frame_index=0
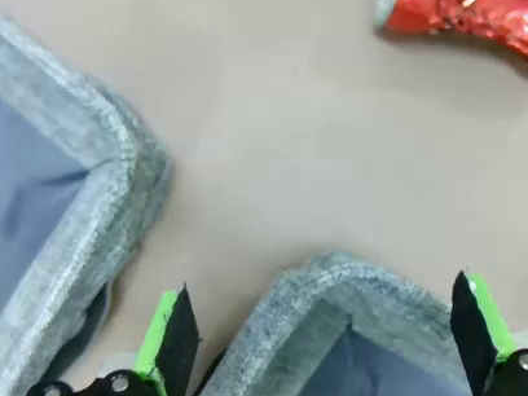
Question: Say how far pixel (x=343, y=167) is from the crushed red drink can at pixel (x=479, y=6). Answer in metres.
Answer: around 0.118 metres

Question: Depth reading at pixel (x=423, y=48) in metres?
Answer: around 0.265 metres

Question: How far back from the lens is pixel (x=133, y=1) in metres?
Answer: around 0.260 metres

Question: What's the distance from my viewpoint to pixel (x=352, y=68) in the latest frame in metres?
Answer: around 0.262 metres

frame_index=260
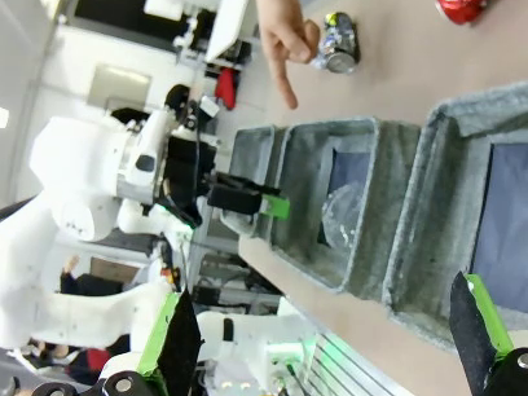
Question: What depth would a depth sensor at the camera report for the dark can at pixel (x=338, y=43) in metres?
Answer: around 0.775 metres

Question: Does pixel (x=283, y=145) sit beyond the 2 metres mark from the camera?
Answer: no

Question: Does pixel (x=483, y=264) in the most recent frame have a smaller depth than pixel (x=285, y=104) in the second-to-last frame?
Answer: no

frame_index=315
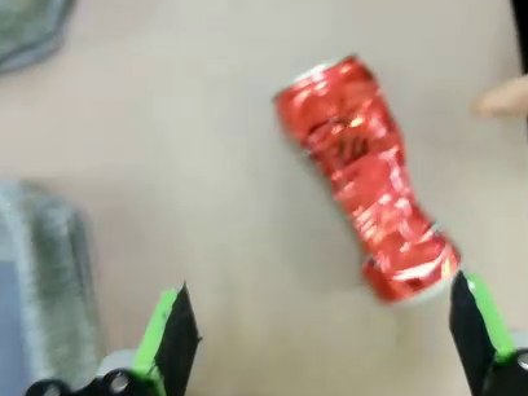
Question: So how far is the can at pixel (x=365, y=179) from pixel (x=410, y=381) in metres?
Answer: around 0.131 metres

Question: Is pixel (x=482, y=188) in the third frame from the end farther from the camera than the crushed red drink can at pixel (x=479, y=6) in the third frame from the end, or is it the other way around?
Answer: pixel (x=482, y=188) in the third frame from the end

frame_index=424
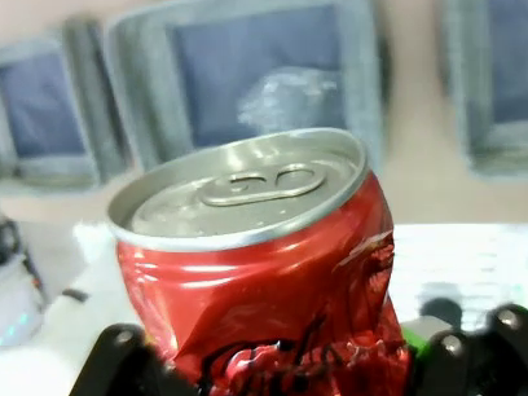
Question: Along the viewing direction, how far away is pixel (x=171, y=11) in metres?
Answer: around 0.518 metres

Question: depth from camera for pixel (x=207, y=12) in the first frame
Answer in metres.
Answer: around 0.261 metres

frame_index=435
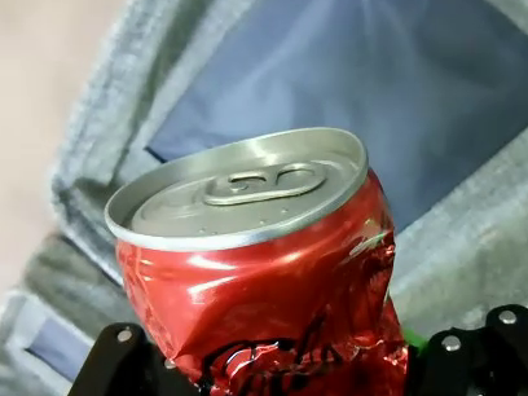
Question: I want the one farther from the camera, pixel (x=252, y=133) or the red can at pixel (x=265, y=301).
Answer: pixel (x=252, y=133)

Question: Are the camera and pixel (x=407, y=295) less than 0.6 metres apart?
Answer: yes

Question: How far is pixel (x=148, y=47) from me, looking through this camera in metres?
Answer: around 0.203 metres

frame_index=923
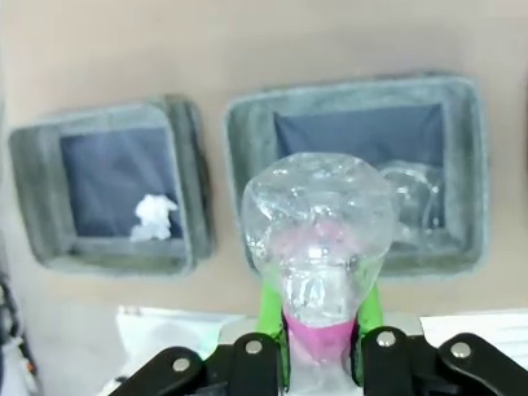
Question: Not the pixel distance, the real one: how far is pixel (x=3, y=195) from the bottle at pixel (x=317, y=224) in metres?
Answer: around 2.228 metres

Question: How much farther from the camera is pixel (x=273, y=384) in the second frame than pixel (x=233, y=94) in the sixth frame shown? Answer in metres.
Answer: 0.468 metres

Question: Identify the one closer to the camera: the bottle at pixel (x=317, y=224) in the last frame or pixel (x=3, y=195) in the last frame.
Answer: the bottle at pixel (x=317, y=224) in the last frame

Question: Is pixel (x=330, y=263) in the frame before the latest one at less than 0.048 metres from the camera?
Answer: no

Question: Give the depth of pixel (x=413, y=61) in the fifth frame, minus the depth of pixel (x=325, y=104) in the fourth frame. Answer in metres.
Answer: -0.297 metres

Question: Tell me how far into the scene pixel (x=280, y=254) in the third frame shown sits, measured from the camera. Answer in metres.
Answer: around 0.259 metres

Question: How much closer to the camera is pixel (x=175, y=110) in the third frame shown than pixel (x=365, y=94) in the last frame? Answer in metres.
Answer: 0.280 metres

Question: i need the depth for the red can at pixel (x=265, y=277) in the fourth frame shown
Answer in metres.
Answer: around 0.101 metres

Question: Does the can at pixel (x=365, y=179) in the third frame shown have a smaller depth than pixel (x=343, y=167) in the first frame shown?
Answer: yes

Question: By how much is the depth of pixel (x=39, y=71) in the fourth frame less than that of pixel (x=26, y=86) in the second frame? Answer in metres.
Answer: 4.403 metres

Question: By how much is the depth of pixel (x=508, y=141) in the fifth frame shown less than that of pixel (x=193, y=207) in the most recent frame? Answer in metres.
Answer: 0.359 metres

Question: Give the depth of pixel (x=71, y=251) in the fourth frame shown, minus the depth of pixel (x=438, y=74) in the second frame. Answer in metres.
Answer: 1.666 metres

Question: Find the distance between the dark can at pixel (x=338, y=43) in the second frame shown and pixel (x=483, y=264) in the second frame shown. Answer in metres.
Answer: around 0.492 metres

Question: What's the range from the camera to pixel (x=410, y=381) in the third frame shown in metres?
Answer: around 0.258 metres

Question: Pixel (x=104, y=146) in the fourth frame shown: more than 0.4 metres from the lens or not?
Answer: yes

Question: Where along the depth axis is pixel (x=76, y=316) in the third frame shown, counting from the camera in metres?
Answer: around 0.227 metres

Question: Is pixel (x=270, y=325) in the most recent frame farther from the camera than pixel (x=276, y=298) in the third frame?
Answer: no

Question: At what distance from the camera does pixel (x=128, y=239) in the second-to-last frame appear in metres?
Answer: around 0.113 metres

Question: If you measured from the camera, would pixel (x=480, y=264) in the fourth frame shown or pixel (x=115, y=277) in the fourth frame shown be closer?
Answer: pixel (x=480, y=264) in the fourth frame shown

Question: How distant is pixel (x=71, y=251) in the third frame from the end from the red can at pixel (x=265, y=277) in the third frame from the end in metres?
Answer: around 2.344 metres

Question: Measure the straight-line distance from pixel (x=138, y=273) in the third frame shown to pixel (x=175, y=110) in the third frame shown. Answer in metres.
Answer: around 0.094 metres

